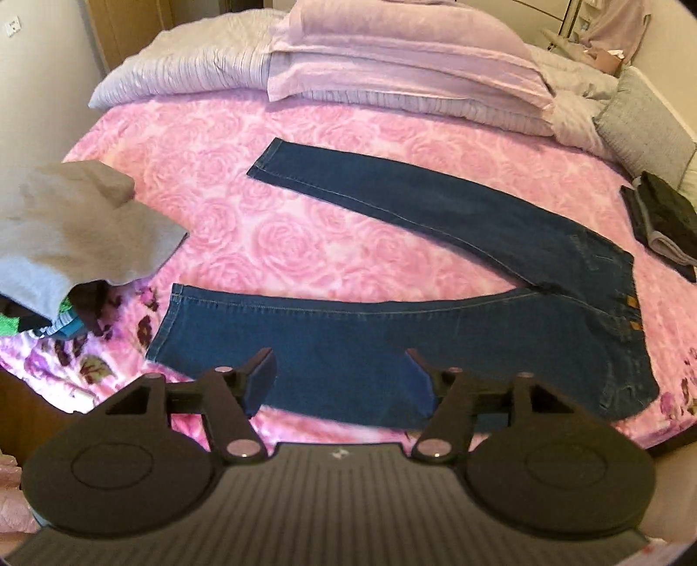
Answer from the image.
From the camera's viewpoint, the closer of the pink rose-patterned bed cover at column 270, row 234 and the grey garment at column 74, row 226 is the grey garment.
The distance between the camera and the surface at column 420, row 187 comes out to 61 centimeters.
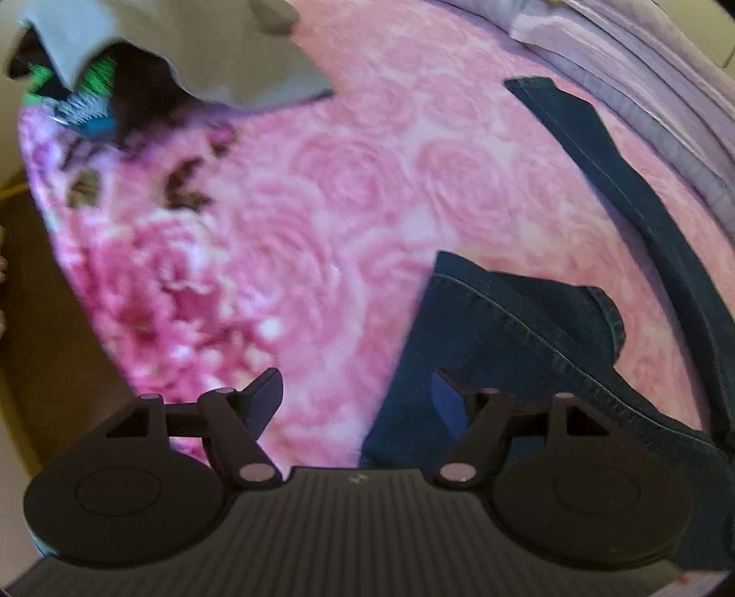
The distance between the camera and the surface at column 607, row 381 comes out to 22 centimeters.
